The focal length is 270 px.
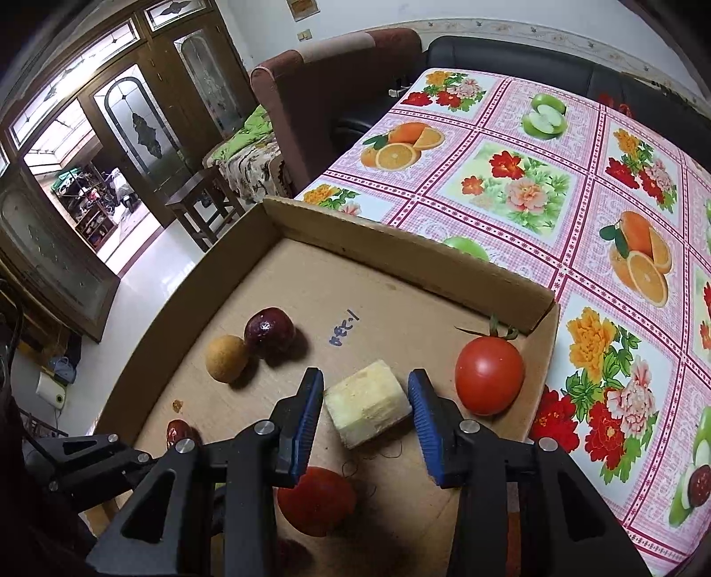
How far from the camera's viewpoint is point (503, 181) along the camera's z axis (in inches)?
7.36

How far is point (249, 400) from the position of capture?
0.465 ft

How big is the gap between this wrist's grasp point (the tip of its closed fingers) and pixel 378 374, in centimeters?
2.1

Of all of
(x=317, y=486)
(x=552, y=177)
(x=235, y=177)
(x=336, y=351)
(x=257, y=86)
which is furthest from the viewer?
(x=235, y=177)

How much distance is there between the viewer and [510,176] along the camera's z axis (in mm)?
187

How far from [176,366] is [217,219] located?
6.422ft

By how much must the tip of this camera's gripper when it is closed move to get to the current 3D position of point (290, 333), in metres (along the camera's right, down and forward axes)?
(-0.040, -0.022, 0.014)

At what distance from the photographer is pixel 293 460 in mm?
68

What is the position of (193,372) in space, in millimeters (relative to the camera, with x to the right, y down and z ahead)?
(-119, 47, 161)

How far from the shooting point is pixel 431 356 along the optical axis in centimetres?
13.5

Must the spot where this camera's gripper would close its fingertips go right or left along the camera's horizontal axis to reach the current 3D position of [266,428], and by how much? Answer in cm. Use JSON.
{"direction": "left", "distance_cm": 3.1}

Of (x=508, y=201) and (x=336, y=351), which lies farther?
(x=508, y=201)

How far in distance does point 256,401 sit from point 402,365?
84 millimetres

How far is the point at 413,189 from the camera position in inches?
8.17

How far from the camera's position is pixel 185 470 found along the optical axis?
0.053m

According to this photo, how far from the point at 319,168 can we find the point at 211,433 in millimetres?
1264

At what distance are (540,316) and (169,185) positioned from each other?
3.109 m

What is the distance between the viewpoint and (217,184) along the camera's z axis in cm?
152.1

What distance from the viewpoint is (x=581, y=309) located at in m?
0.127

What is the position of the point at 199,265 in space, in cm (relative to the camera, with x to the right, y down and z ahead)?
(-11.4, -2.9, 16.6)

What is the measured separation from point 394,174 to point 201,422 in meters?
0.246

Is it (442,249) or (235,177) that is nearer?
(442,249)

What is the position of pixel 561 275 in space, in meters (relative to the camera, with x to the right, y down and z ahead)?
(0.128, -0.019, 0.141)

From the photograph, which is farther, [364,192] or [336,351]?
[364,192]

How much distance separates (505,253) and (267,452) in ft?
0.560

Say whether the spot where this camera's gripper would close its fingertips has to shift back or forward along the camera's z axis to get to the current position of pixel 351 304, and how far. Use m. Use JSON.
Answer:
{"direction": "forward", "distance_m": 0.032}

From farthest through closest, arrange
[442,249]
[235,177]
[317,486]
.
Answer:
[235,177]
[442,249]
[317,486]
